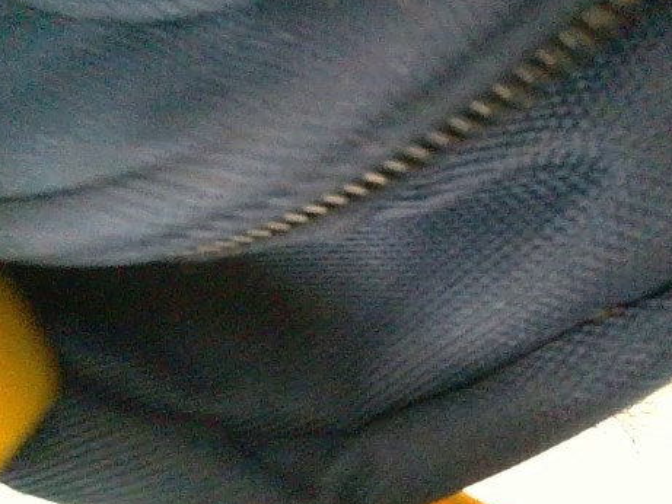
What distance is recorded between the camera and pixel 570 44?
6.6 centimetres

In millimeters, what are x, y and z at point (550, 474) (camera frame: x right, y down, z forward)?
(51, 53, 131)

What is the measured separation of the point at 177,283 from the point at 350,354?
1.21 inches

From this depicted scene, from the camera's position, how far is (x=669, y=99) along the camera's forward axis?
6.7 centimetres

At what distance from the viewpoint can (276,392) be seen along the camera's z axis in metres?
0.085

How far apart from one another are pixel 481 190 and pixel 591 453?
3.41 inches

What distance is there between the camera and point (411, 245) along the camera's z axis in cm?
8.2

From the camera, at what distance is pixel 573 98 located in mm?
69

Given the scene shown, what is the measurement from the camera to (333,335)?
8.7 centimetres

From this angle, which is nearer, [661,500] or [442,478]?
[442,478]

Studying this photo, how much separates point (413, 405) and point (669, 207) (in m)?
0.043

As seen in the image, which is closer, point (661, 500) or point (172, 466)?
point (172, 466)

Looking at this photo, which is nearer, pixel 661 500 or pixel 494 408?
pixel 494 408

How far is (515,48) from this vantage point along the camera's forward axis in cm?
6.5

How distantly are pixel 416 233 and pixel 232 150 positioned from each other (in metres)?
0.028

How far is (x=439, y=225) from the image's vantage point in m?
0.079

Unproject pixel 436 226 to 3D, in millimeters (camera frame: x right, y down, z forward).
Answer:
(14, -4, 80)

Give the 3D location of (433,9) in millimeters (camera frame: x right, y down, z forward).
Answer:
(11, -27, 65)

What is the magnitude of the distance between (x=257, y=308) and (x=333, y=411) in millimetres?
20

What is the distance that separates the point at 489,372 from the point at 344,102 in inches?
1.62

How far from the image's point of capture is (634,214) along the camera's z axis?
0.069m
